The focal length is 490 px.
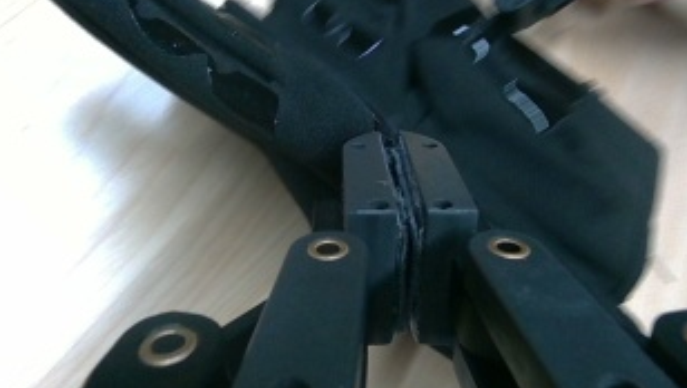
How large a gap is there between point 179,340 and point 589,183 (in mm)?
160

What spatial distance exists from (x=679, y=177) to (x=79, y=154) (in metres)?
0.268

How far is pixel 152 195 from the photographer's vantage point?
15.5cm

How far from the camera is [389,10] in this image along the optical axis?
8.16 inches

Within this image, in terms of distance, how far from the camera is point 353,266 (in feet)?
0.241

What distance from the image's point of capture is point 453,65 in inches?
7.68

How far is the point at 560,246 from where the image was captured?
17.0 cm

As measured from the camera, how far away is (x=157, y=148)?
0.529 feet

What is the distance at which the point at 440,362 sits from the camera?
164 millimetres

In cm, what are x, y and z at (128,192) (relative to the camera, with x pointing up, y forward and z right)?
(0.0, 15.3, -6.7)

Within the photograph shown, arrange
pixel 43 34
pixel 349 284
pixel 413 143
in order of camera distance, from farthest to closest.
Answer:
pixel 43 34 → pixel 413 143 → pixel 349 284

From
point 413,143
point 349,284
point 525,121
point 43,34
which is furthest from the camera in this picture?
point 525,121

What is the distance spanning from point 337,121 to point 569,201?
102 millimetres

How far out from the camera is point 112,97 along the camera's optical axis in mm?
163

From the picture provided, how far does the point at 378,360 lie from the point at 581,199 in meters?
0.093

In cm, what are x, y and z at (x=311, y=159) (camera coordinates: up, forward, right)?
(0.9, 12.1, -0.8)

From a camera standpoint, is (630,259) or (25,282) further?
(630,259)

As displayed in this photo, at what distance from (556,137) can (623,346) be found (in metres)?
0.143

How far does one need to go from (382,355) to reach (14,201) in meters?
0.120

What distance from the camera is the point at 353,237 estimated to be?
81 mm

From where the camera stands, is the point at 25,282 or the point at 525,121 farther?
the point at 525,121

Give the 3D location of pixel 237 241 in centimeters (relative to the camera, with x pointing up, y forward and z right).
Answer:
(-1.5, 15.7, -3.4)

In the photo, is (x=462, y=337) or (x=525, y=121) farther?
(x=525, y=121)
